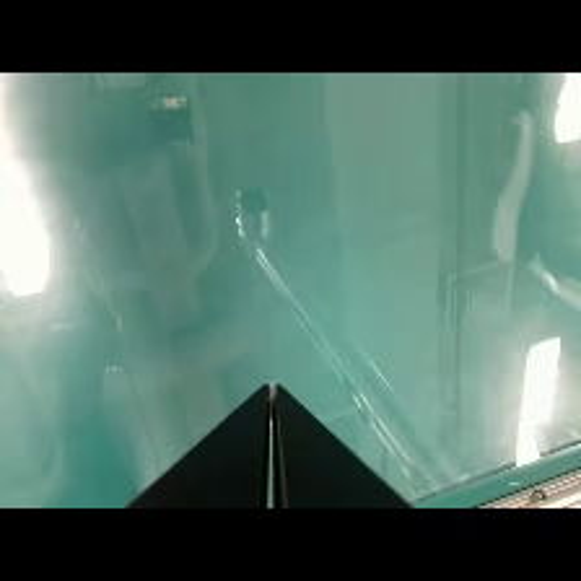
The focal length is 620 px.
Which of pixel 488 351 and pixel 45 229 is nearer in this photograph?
pixel 45 229

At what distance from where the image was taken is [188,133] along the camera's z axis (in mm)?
264

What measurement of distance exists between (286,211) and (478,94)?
0.10 m

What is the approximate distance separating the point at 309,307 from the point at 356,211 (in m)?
0.05

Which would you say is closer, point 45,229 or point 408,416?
point 45,229

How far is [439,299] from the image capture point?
33.9 cm

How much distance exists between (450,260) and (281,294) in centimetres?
9.3

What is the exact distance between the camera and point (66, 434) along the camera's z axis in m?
0.31

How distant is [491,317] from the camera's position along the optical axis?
0.36m

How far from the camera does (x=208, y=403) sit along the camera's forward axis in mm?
329

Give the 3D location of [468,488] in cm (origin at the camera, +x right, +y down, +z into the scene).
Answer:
(13.3, 12.7, 42.0)

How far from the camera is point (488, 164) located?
0.31 metres

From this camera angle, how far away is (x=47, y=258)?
0.888 ft

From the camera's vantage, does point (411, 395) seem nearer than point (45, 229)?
No

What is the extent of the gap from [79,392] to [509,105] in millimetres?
251

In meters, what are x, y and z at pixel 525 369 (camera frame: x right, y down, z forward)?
(0.156, 0.043, 0.383)

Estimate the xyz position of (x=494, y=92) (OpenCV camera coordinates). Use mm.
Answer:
(105, -98, 293)

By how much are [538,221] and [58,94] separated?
246 millimetres

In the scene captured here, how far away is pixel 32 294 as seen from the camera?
0.907ft

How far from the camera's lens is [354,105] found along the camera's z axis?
10.97 inches

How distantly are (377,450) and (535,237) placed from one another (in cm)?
15.4
